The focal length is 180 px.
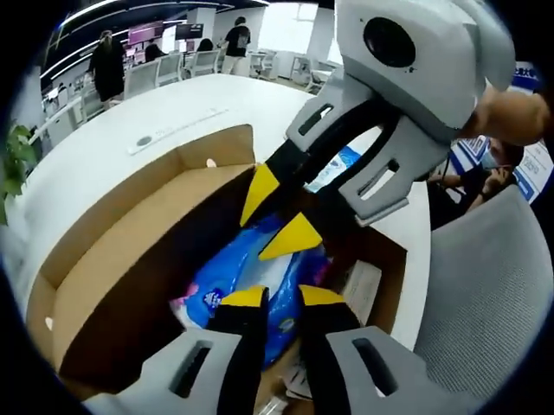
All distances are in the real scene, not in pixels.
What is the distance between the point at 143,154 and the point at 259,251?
327mm

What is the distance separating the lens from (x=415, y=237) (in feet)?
0.835

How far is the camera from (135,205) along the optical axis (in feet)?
0.602

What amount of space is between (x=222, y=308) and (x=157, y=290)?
7.1cm

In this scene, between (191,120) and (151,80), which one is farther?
(151,80)

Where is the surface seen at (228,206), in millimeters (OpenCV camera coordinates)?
(-46, 0, 146)

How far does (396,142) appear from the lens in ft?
0.237

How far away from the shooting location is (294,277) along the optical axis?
0.120 meters

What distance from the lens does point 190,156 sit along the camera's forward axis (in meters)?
0.220

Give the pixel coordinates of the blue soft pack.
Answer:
(232, 287)

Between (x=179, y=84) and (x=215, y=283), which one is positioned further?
(x=179, y=84)

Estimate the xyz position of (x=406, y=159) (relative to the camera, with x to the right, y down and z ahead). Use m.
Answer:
(0.058, -0.022, 0.070)

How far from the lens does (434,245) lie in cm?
24.7

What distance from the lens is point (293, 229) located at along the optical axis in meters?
0.102

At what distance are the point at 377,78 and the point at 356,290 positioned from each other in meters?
0.137

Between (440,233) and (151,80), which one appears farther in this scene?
(151,80)

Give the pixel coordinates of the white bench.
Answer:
(105, 147)

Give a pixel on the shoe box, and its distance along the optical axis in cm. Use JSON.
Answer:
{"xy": [130, 251], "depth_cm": 9.2}

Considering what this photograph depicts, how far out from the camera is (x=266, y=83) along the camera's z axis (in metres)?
0.728

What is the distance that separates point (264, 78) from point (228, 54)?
5.097ft
